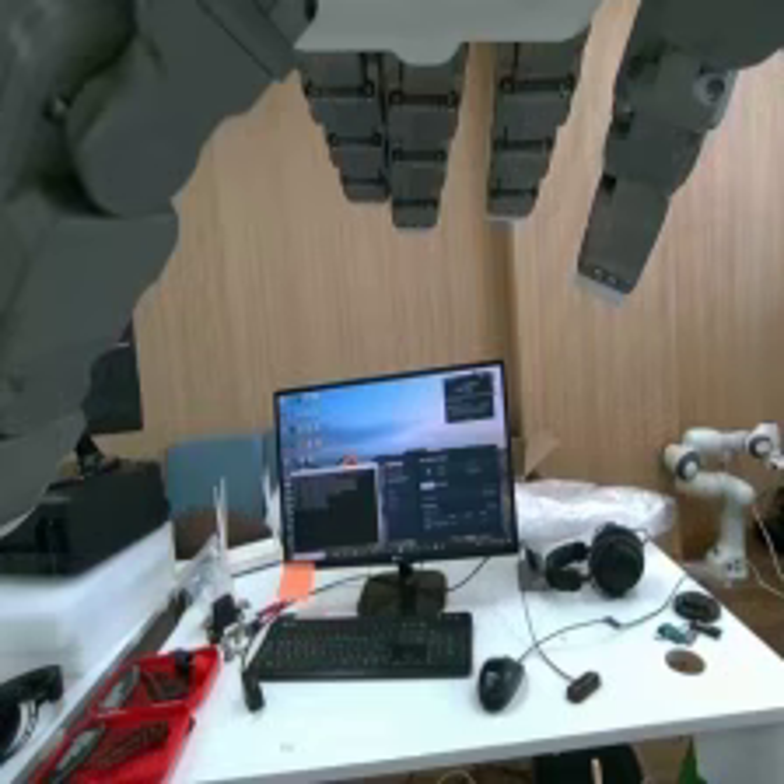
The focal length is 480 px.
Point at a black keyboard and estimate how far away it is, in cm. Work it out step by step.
Pixel: (442, 645)
Opposite edges: (260, 649), (470, 645)
Apparent span = √((470 − 260)² + (649 − 645)²) = 210 px
Real span ≈ 43.1 cm
Depth = focal length × real span / apparent span = 480 × 43.1 / 210 = 98.5 cm
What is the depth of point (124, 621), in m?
1.137
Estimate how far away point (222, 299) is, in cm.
282.0
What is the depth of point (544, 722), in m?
0.744
